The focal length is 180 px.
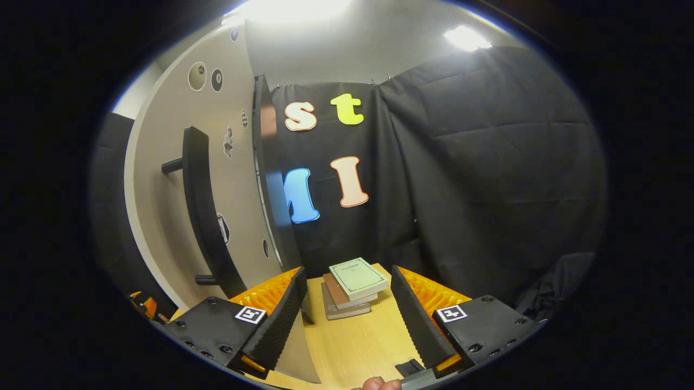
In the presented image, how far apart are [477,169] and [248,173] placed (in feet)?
2.751

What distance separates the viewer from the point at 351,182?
96.4cm

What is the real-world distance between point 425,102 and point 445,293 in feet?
3.287

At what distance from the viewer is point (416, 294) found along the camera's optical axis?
0.093m

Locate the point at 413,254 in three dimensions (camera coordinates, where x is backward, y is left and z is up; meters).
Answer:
(-0.948, -0.394, -0.382)

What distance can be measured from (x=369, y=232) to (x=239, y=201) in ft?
2.762

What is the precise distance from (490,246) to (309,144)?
111.5cm

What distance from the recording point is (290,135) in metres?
0.864

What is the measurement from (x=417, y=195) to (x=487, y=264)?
0.577 meters

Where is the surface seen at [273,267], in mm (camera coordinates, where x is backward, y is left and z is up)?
(-317, 159, -165)

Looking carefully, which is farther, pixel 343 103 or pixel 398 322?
pixel 343 103

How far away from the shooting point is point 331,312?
48.8 cm

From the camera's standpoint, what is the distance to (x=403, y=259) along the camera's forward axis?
38.08 inches

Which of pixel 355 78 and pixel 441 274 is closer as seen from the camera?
pixel 441 274

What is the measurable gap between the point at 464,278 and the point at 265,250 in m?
0.932

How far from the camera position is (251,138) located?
32.1 centimetres

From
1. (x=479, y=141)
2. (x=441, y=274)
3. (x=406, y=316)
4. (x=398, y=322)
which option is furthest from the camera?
(x=441, y=274)

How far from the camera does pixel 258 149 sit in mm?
343

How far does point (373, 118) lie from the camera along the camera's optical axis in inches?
39.55

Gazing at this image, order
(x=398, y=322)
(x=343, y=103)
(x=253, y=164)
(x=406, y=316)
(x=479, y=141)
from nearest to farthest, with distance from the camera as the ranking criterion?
(x=406, y=316), (x=253, y=164), (x=398, y=322), (x=479, y=141), (x=343, y=103)

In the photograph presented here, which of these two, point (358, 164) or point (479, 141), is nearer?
point (479, 141)

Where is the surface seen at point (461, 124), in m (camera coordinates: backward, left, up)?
(-0.617, -0.534, 0.398)

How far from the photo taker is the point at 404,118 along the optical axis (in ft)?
2.908
